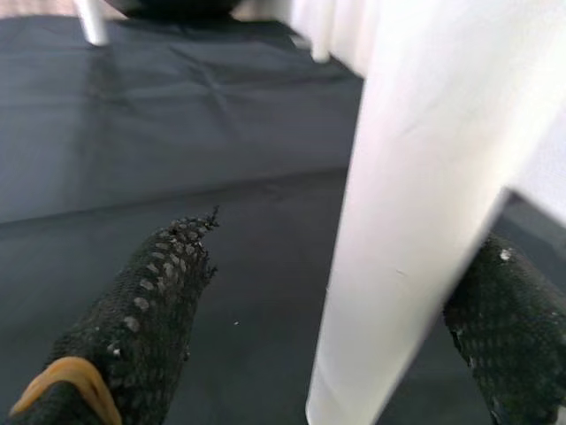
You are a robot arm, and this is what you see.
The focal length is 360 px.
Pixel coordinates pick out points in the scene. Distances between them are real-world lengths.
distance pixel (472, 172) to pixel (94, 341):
6.9 centimetres
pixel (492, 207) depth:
6.8 centimetres
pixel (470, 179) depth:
6.3 centimetres
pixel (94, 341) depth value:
5.6 centimetres
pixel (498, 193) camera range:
6.7 centimetres
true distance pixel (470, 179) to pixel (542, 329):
2.8 centimetres
